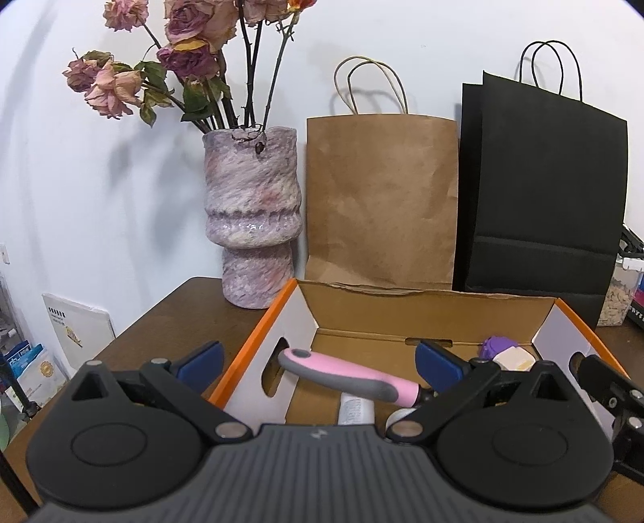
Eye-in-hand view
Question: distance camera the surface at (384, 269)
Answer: 0.383 metres

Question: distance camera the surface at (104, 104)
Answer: 0.228 metres

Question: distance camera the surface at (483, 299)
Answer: 0.300 metres

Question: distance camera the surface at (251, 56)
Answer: 0.253 metres

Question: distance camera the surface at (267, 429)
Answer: 0.059 metres

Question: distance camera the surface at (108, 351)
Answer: 0.292 metres

